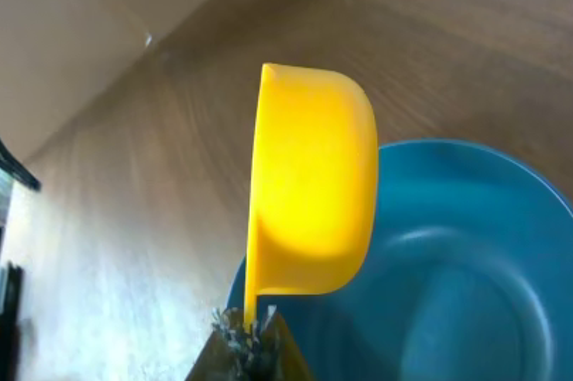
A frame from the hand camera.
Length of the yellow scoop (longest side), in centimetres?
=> 5.5
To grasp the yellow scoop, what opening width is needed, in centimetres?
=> 2.9
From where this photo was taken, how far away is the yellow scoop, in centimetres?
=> 10.5
